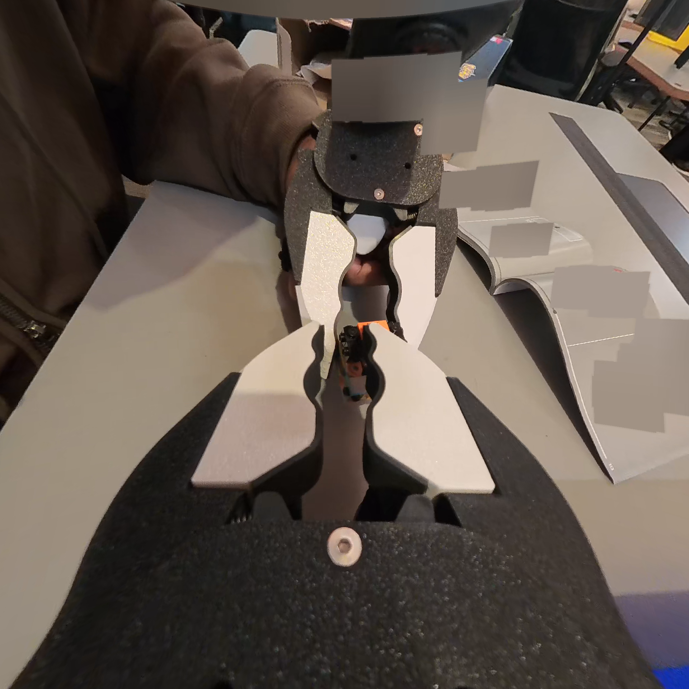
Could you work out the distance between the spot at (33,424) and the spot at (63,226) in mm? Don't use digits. One hundred thirty-four millimetres.
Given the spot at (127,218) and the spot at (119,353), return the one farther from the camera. The spot at (127,218).
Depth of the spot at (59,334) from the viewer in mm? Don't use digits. One hundred ninety-nine millimetres.
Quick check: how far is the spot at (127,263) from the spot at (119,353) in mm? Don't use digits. Eighty-two millimetres.
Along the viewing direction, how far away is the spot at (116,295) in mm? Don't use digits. Two hundred twelve millimetres.
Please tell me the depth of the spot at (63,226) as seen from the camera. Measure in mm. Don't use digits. Two hundred two millimetres.
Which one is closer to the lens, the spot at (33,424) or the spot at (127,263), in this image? The spot at (33,424).
